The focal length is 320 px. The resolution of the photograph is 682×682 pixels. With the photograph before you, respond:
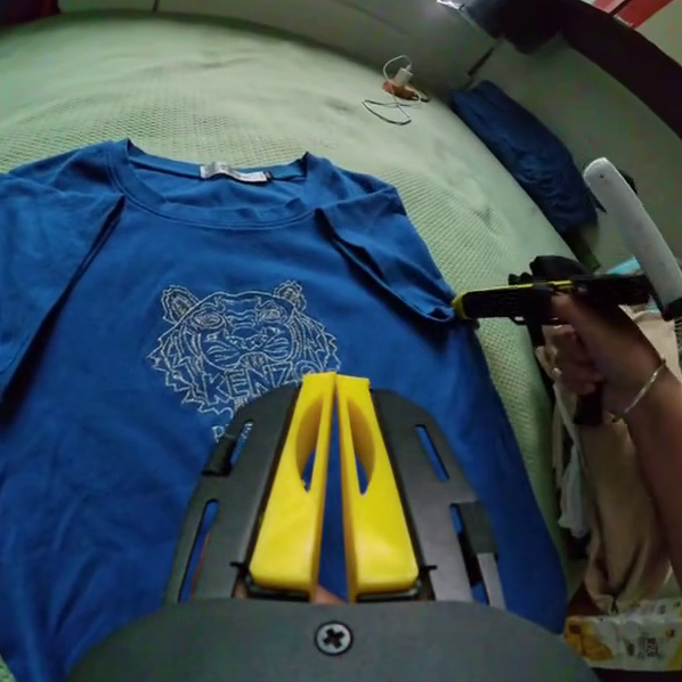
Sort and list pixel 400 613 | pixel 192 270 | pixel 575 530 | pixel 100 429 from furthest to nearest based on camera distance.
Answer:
pixel 575 530 > pixel 192 270 > pixel 100 429 > pixel 400 613

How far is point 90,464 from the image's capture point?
7.61 inches

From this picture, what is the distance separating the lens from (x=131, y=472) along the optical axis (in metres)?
0.21

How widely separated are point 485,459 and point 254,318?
0.34 meters

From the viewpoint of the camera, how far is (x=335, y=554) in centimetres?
24.6

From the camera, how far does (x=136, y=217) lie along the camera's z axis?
0.31 m

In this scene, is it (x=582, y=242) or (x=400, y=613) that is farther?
(x=582, y=242)

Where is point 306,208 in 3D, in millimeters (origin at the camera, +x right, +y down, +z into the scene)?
(-47, -186, 432)

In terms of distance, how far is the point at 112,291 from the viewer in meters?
0.26

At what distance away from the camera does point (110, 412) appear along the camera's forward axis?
0.721 ft

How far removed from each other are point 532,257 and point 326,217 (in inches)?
28.38

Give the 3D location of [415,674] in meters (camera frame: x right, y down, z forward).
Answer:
(0.013, 0.055, 0.033)

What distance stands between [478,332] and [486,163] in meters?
1.16

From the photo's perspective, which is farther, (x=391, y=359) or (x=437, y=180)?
(x=437, y=180)

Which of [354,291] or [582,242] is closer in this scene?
[354,291]

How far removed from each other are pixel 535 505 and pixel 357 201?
1.742ft

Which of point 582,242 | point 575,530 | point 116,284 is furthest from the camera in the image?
point 582,242

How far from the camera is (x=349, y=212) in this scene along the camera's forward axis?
469 millimetres

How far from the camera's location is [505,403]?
44.7 cm

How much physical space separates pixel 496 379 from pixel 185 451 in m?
0.43

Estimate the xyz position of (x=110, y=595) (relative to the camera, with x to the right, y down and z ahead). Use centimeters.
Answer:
(-18.0, 18.3, 15.2)

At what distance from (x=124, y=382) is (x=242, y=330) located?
4.94 inches

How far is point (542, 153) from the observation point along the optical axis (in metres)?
1.32
